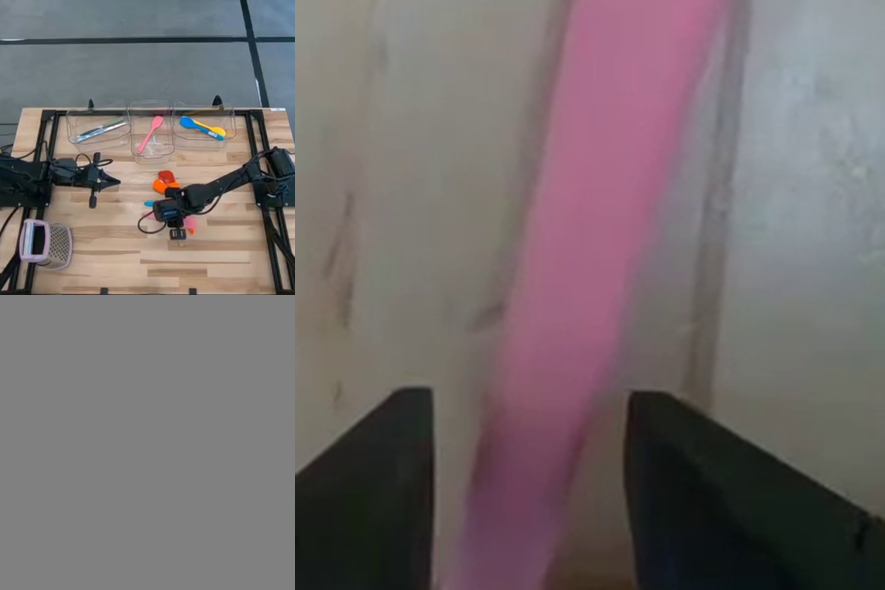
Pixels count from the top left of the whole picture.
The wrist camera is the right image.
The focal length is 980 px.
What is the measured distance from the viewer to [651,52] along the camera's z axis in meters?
0.113

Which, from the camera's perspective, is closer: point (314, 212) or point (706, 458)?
point (706, 458)

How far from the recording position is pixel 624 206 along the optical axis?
0.114m

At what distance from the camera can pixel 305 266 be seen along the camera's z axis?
0.114 m

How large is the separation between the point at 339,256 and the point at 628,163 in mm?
36

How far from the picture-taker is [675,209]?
11.7 cm

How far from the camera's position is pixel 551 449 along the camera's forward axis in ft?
0.377

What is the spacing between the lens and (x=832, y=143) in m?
0.117

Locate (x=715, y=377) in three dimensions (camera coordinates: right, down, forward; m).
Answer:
(0.014, 0.010, 0.119)

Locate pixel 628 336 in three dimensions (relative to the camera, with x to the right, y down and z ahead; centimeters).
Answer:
(0.4, 0.5, 11.8)

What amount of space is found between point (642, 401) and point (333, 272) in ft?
0.131

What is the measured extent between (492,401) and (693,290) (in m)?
0.027

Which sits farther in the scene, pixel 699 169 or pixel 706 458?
pixel 699 169

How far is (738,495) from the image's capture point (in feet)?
0.265

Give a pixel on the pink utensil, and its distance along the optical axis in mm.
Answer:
[606, 113], 113 mm

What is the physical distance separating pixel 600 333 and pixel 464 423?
0.020m

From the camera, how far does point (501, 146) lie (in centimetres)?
11.4

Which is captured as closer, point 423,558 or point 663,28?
point 423,558
